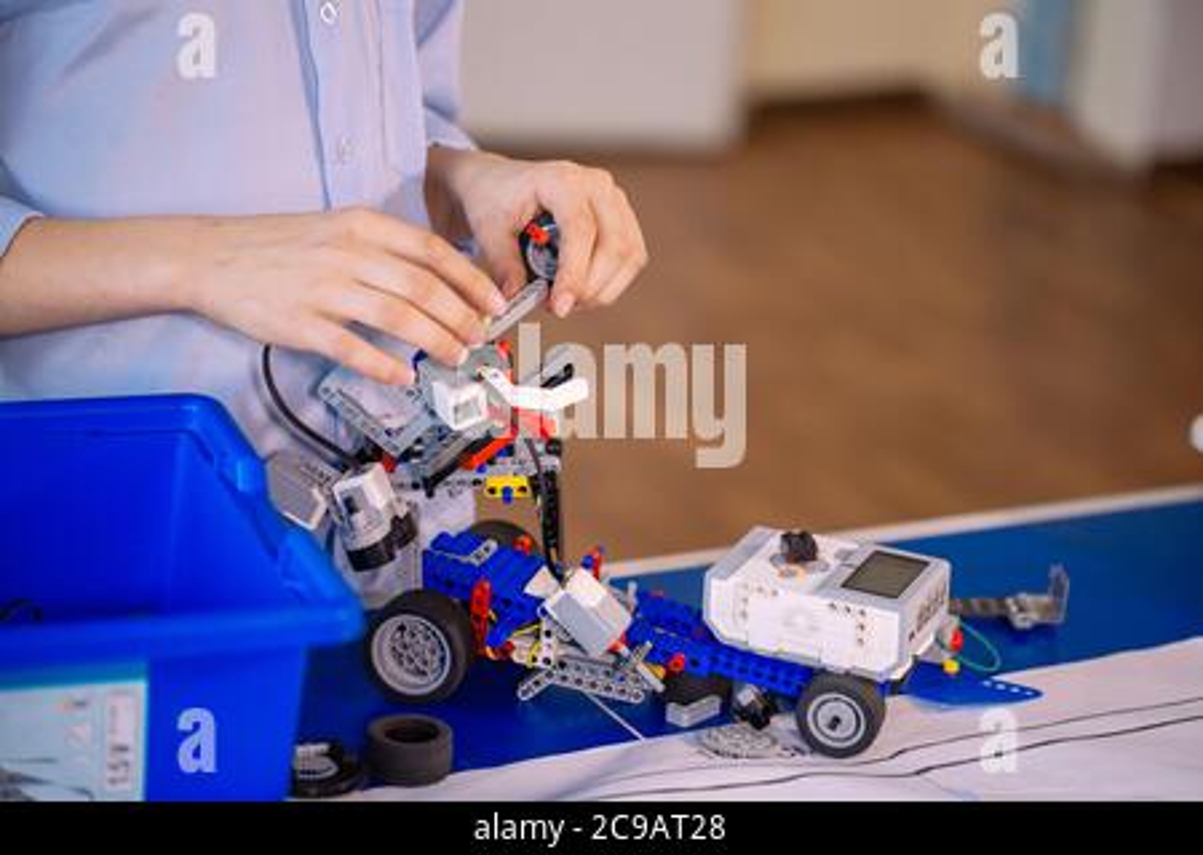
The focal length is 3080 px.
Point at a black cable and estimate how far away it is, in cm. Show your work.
Pixel: (295, 418)
Edge pixels: (260, 362), (348, 466)
Apparent size = √((348 - 260)² + (466 - 362)²) = 136 px
Actual size ≈ 6.8 cm
Depth = focal length × actual size / apparent size = 3080 × 6.8 / 136 = 154.0 cm
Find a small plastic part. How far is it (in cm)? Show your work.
Pixel: (741, 744)
Edge pixels: (699, 738), (795, 752)
Apparent size = √((795 - 699)² + (752 - 738)²) = 97 px
Actual size ≈ 4.6 cm
Depth = focal length × actual size / apparent size = 3080 × 4.6 / 97 = 146.1 cm
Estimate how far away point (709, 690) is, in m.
1.49
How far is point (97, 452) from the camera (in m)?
1.45
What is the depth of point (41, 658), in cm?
124.2
